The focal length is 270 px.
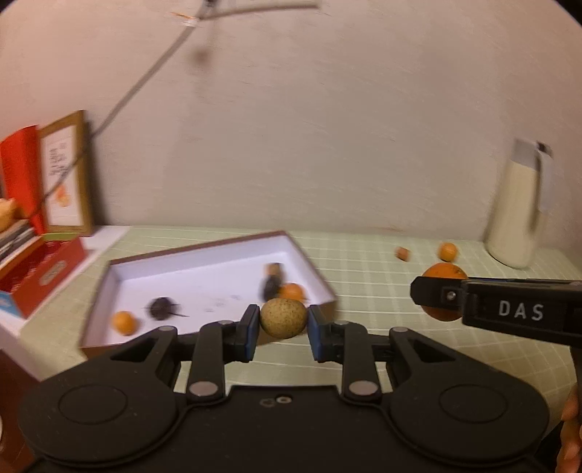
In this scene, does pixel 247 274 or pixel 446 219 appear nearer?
pixel 247 274

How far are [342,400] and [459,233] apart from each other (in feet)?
2.092

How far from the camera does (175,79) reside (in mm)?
471

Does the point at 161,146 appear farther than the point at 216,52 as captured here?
Yes

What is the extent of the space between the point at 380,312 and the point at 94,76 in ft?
2.738

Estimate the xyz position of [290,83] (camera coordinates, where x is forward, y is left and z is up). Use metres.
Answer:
(0.460, -0.008, 0.318)

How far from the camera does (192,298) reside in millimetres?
386

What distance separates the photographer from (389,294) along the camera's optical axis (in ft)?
1.275

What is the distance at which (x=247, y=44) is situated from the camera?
0.426 metres

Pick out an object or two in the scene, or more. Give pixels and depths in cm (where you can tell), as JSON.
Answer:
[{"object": "shallow white-lined box", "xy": [204, 280], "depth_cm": 42.6}, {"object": "cream thermos jug", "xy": [518, 207]}, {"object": "cable", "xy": [145, 76]}, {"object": "red box", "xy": [43, 273]}, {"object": "small tan-brown round fruit", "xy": [283, 317], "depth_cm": 13.2}]

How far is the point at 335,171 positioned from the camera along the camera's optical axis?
21.04 inches

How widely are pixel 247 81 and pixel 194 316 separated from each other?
44.4 cm

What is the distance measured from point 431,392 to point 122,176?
2.438 ft

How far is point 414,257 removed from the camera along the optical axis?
1.581 feet

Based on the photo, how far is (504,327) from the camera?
0.263 ft

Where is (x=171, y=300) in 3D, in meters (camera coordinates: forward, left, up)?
(0.379, 0.173, -0.082)

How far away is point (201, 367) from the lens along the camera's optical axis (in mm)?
70

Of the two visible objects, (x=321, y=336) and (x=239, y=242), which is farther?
(x=239, y=242)
